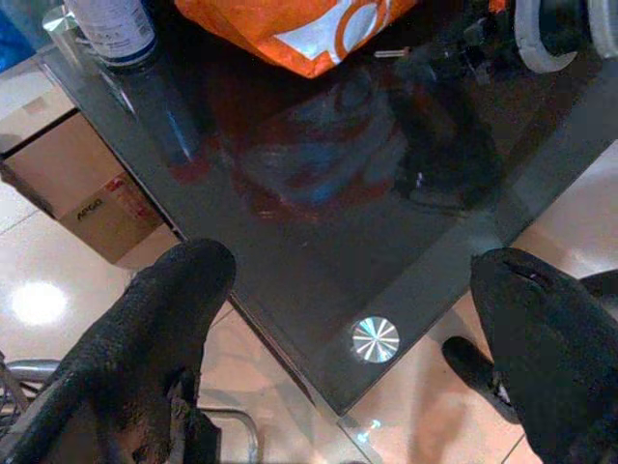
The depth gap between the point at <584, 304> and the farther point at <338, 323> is 0.181 meters.
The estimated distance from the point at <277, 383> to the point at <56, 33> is 0.652 meters.
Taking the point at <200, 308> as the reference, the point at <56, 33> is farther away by 0.304 meters.
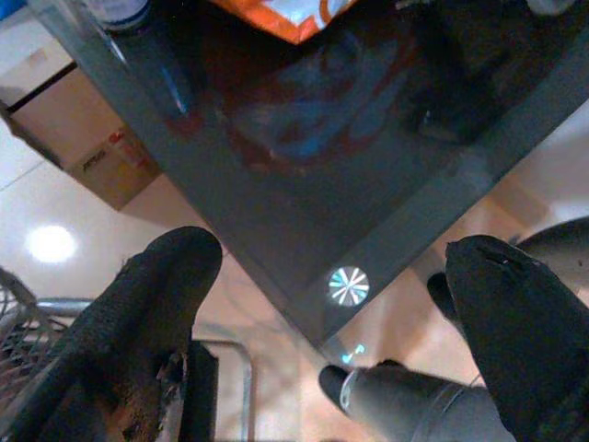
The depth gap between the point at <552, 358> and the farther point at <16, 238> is 0.855 meters.
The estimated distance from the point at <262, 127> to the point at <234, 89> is 0.051 meters.
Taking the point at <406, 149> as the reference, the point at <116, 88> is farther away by 0.048 meters.
